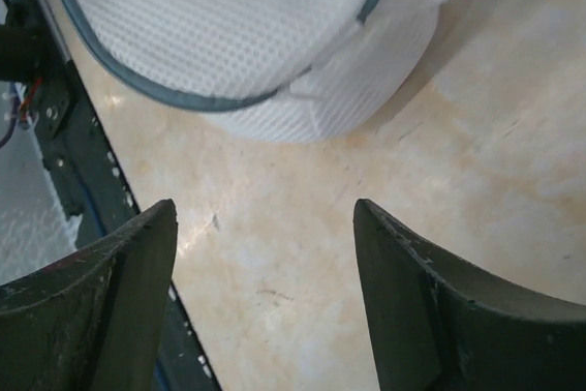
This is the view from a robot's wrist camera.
By how much should the gripper move forward to bring its tips level with the laundry bag at pixel (250, 0)? [cm] Digits only.
7.6
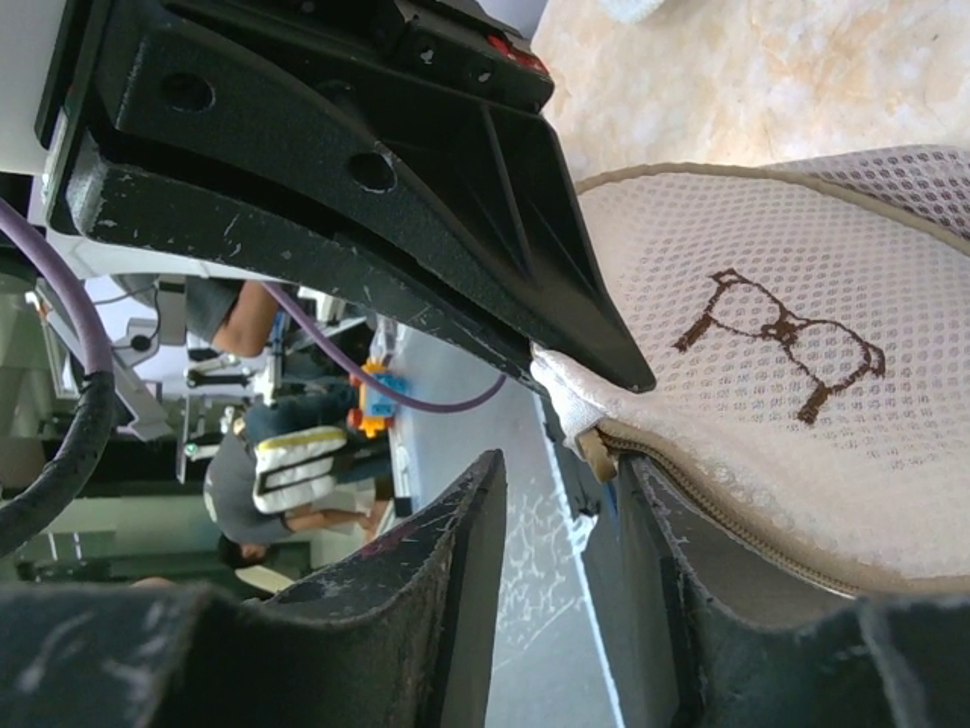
By how much should the gripper move forward to bring its tips level with the laundry bag at pixel (922, 317)? [cm] Digits only.
5.0
